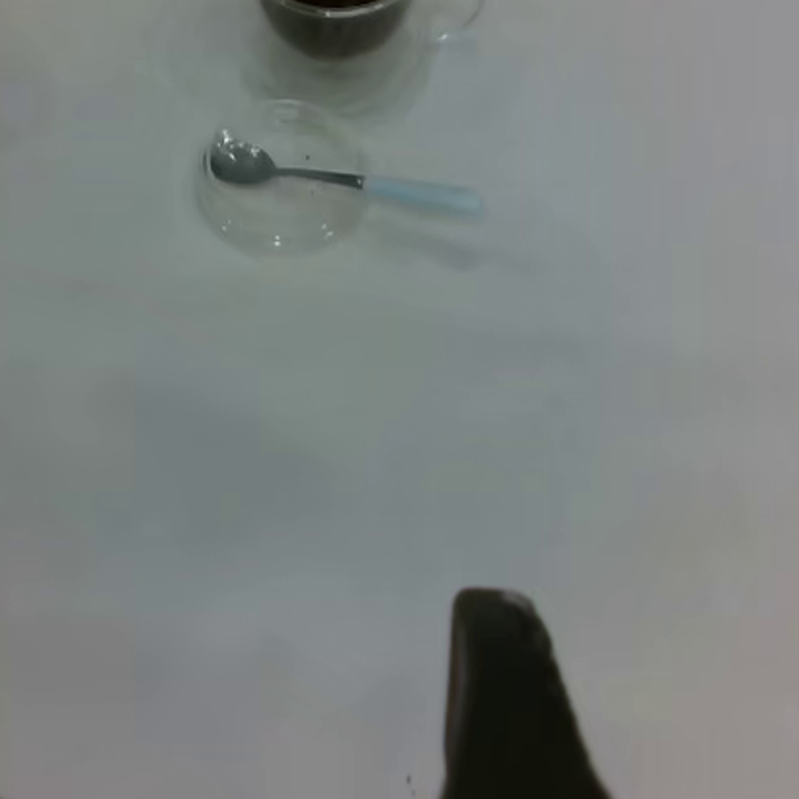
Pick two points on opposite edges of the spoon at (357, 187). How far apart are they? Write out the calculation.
Physical size: about 13.4 cm
Edge pixels: (208, 151), (471, 216)
Apparent size = sqrt((471 - 208)^2 + (216 - 151)^2) = 271 px
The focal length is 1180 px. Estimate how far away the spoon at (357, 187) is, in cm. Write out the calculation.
Distance = focal length * physical size / apparent size = 1180 * 13.4 / 271 = 58.3 cm
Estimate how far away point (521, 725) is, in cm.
9.5
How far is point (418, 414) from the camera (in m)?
0.52
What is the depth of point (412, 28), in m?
0.64
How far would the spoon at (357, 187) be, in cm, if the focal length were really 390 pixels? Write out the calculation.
Distance = focal length * physical size / apparent size = 390 * 13.4 / 271 = 19.3 cm
